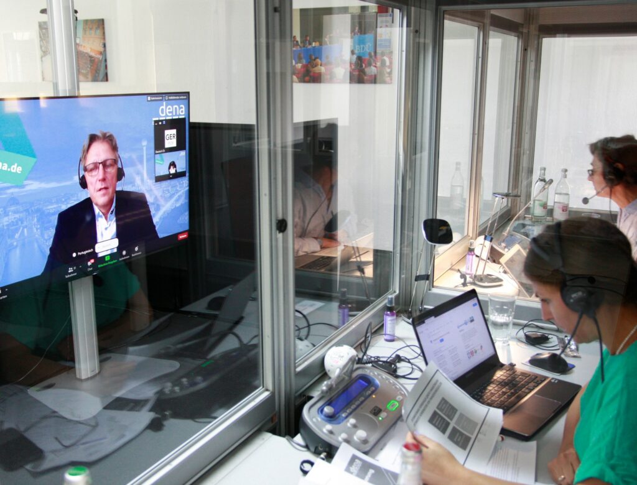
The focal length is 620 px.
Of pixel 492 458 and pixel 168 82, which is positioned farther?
pixel 168 82

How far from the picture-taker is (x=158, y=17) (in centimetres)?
231

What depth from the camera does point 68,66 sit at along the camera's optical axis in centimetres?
176

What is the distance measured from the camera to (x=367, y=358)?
222 cm

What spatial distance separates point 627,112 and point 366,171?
3.43 feet

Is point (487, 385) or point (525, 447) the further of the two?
point (487, 385)

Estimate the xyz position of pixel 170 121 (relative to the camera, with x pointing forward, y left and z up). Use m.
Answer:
(2.19, 0.52, 0.43)

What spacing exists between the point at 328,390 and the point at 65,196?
95 centimetres

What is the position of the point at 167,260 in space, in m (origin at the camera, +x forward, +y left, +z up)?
(2.54, 0.62, -0.07)

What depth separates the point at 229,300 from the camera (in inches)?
90.0

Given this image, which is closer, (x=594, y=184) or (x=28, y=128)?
(x=28, y=128)

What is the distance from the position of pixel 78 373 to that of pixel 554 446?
5.25 feet

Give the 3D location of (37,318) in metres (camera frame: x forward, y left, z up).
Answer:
(2.20, 1.00, -0.27)

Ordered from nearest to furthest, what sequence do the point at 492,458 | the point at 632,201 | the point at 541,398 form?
the point at 492,458 → the point at 541,398 → the point at 632,201

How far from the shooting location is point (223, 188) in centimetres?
230

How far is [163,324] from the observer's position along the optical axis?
101 inches

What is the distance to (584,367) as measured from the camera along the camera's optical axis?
2.21 meters

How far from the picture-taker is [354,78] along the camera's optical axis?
238cm

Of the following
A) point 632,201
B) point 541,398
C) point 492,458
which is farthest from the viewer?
point 632,201

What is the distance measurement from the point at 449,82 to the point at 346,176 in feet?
2.21

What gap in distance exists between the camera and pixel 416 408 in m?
1.59

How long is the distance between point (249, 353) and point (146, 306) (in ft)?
2.49

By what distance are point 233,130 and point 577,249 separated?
1.22 metres
